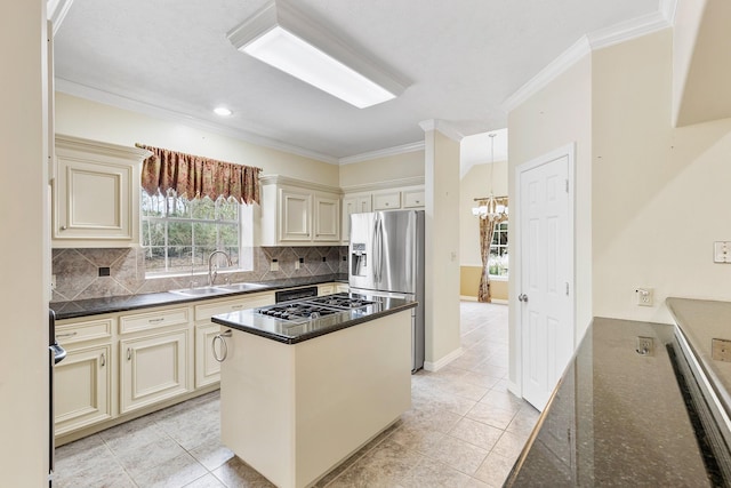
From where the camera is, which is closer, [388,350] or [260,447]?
[260,447]

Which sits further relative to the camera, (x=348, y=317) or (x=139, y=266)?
(x=139, y=266)

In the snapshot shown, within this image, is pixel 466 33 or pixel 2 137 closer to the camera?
pixel 2 137

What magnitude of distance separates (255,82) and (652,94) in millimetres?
2812

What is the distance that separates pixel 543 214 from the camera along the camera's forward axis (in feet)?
9.20

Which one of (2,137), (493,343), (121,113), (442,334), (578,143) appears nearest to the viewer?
(2,137)

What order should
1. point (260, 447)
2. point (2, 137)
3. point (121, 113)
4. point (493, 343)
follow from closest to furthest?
1. point (2, 137)
2. point (260, 447)
3. point (121, 113)
4. point (493, 343)

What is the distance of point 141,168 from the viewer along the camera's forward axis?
9.84 feet

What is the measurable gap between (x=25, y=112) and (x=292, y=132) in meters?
3.51

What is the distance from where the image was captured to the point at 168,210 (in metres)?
3.60

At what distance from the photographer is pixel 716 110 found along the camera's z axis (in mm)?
1836

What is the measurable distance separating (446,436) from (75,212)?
3.25 meters

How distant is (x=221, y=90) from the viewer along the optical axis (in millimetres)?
2988

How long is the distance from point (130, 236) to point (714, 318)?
12.6ft

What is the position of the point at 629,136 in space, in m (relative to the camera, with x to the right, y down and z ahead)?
(1.68, -0.68, 2.17)

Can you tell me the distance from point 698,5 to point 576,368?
142 centimetres

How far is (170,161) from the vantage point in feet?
11.2

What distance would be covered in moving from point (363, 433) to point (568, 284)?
1788mm

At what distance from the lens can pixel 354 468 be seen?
216 cm

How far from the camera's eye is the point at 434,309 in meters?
3.86

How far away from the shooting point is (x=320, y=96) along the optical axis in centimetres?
314

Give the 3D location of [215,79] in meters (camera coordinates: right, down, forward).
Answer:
(-1.22, -1.33, 2.78)

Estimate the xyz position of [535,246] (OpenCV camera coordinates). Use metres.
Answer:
(1.43, 0.02, 2.90)
